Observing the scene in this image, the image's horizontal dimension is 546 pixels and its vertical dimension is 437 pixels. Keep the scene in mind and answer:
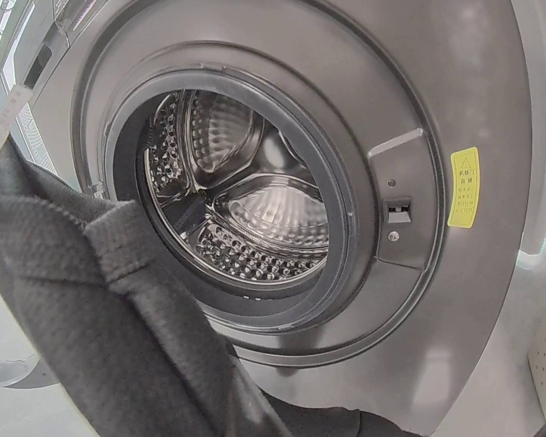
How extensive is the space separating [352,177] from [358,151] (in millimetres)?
20

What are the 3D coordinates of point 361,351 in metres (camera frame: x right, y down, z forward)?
(0.103, 0.143, 0.260)

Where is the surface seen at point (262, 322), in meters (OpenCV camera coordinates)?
(-0.010, 0.132, 0.307)

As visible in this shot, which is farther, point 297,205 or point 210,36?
point 297,205

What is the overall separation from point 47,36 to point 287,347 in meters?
0.511

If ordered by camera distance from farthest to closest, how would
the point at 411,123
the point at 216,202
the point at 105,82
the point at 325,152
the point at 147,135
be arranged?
the point at 216,202
the point at 147,135
the point at 105,82
the point at 325,152
the point at 411,123

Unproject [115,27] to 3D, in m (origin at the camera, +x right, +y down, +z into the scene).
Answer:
(-0.143, -0.195, 0.178)

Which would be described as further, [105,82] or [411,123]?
[105,82]

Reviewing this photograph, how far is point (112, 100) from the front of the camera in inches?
9.07

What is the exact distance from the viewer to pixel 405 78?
14.1cm

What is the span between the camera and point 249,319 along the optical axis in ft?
1.043

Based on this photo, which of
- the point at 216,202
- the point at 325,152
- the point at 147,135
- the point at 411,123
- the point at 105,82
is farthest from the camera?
the point at 216,202

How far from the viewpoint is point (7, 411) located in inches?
15.03

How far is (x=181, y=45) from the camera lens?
0.593 feet

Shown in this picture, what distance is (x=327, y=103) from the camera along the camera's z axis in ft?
0.569

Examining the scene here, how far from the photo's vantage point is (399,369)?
25.2cm

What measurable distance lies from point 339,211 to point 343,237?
0.023 m

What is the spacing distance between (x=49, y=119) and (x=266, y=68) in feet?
1.178

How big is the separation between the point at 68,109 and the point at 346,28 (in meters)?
0.345

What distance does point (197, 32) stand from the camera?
170 mm

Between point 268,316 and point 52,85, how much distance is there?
1.427ft

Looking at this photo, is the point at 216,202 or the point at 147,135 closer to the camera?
the point at 147,135

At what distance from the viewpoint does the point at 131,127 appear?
256mm
